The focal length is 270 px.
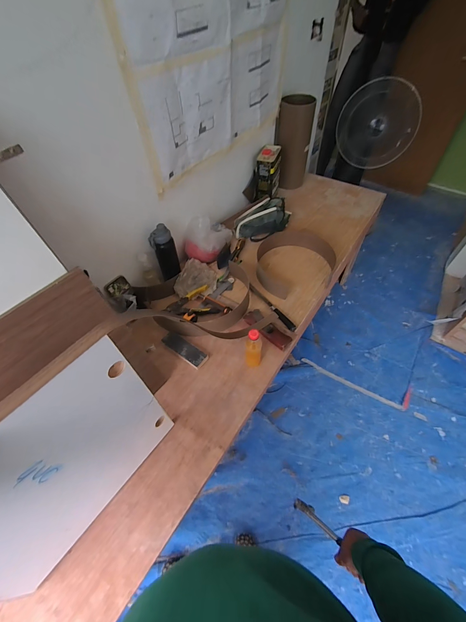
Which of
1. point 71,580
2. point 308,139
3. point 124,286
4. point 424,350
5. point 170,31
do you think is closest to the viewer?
point 71,580

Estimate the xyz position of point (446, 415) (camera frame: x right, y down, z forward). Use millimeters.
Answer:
(1035, 506, 1330)

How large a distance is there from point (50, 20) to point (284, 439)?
1553 mm

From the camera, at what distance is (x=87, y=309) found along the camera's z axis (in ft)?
2.160

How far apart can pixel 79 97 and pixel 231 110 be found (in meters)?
0.573

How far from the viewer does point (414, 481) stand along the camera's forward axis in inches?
46.30

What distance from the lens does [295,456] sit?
1277 millimetres

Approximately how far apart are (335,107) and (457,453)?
8.177ft

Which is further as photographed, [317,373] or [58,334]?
[317,373]

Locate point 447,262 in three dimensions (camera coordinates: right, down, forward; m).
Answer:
(1.509, -0.343, 1.932)

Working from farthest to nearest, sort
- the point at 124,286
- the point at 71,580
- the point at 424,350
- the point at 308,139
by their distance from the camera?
the point at 424,350 → the point at 308,139 → the point at 124,286 → the point at 71,580

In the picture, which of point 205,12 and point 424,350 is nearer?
point 205,12

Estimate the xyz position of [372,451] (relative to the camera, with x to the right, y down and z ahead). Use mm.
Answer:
(643, 647, 1261)

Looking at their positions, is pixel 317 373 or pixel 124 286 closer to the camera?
pixel 124 286

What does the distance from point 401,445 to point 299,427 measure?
1.512 ft

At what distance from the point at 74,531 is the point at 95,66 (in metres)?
1.073

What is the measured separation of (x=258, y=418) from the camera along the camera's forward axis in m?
1.367

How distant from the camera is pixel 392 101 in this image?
1692mm

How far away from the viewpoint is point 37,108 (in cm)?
58.7

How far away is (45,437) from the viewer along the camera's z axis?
0.548m

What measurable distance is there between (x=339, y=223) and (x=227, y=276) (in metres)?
0.642

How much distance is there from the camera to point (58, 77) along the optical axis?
0.595 metres

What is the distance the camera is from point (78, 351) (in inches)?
16.66
